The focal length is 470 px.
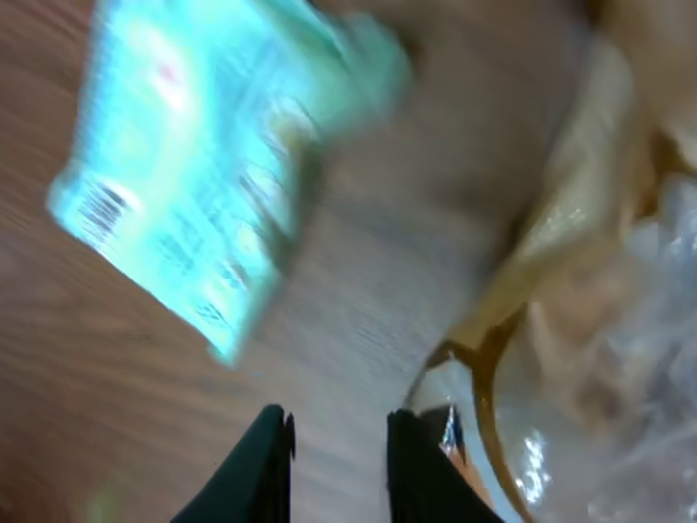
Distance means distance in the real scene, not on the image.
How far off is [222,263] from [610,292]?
110 millimetres

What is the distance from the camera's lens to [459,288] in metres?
0.14

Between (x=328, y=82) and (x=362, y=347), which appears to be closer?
(x=328, y=82)

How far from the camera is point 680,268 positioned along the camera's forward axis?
0.12m

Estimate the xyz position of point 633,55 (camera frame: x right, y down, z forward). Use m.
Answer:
(0.067, -0.048, 0.109)

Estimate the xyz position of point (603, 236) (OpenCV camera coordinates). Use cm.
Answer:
(6.7, -0.7, 12.3)

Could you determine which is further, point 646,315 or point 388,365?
point 388,365

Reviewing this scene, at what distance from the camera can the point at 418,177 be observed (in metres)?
0.14

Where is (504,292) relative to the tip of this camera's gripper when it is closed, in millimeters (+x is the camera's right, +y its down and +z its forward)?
(45, -25, 42)

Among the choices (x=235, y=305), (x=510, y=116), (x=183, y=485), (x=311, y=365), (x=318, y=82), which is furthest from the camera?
(x=183, y=485)

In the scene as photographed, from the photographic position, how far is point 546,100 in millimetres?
119

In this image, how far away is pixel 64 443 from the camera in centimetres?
24.5

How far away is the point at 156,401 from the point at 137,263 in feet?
0.27

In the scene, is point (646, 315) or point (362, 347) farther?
point (362, 347)

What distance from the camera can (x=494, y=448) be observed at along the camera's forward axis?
0.496ft

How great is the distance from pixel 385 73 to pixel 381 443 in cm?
13.0

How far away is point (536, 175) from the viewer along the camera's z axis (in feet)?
0.41

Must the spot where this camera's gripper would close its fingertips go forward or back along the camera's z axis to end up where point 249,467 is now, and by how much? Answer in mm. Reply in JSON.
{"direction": "back", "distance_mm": 26}

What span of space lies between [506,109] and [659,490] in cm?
12.4

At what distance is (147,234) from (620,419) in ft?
0.51

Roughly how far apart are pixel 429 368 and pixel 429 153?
7.0cm

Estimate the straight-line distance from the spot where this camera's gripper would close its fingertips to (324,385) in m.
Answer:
0.08

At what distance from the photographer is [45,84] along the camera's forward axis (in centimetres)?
16.9

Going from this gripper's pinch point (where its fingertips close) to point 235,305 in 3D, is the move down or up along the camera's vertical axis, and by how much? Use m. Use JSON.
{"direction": "up", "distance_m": 0.021}

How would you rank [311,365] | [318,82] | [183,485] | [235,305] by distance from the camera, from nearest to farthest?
1. [318,82]
2. [235,305]
3. [311,365]
4. [183,485]

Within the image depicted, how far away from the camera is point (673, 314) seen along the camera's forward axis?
124 millimetres

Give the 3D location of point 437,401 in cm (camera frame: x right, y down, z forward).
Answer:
(2.9, 4.6, 15.4)
